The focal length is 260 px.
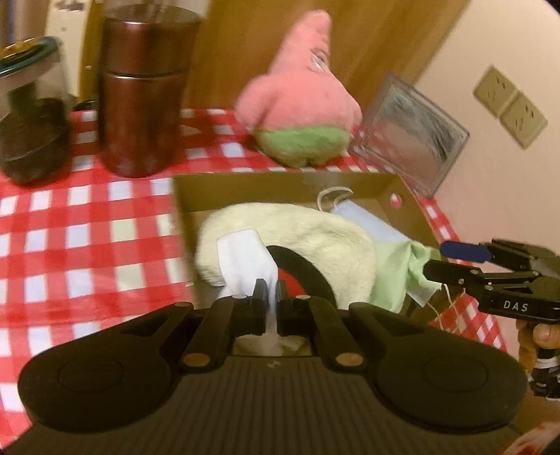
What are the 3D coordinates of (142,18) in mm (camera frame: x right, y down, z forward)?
(-120, -187, 161)

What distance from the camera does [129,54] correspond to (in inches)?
6.87

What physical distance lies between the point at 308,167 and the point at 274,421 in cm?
39.3

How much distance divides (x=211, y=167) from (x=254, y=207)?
119 millimetres

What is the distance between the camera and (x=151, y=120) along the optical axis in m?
0.246

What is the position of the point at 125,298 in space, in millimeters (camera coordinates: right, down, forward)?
(-139, 72, 210)

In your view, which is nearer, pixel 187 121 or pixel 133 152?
pixel 133 152

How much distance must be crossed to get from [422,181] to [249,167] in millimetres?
364

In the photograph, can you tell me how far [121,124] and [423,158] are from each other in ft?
1.687

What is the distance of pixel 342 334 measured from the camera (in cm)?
7.0

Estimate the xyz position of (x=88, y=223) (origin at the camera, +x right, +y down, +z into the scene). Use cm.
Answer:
(-20.1, 0.1, 23.2)

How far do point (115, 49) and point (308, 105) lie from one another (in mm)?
239

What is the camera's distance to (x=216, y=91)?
1.294 feet

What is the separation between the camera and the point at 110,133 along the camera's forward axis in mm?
238

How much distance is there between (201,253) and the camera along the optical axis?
0.221 m

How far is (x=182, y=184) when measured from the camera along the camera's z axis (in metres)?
0.243

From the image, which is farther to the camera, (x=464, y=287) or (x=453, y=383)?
(x=464, y=287)

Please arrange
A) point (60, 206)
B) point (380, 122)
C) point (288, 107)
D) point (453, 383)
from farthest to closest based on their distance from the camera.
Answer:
point (380, 122), point (288, 107), point (60, 206), point (453, 383)

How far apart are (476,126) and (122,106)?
24.38 inches

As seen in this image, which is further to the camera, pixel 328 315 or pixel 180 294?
pixel 180 294

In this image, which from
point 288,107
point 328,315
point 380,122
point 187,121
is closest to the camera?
point 328,315

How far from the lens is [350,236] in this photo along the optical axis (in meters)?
0.225

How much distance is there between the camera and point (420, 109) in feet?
1.318
